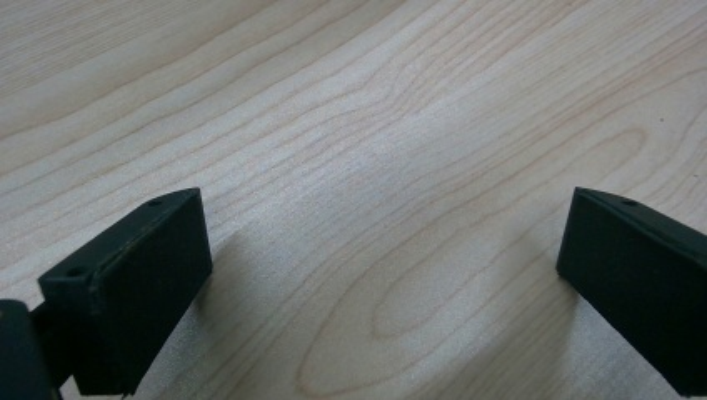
Operator: Point (282, 70) vs point (194, 309): is the first one farther from the camera?
Robot: yes
Operator: What distance is point (496, 335) from the camera at? Reply in plain English.
Robot: Maybe 6.4 centimetres.
Operator: I need the depth offset of point (110, 74) relative to point (392, 314), please. Reply in plain English.
Robot: 2.2 centimetres.
Operator: Give the depth of point (290, 229) relative to the camera. Reply in plain English.
Robot: 7.1 centimetres.
Operator: What's the depth to point (386, 222)? Reply in plain English.
Robot: It's 7.2 centimetres away.
Operator: Work out how far point (496, 335) is from point (290, 229). Reply in plain English.
Robot: Approximately 4.3 centimetres.
Operator: Between point (110, 74) and point (392, 314), how far is it? Reply in plain English.
Robot: It comes to 8.7 centimetres.
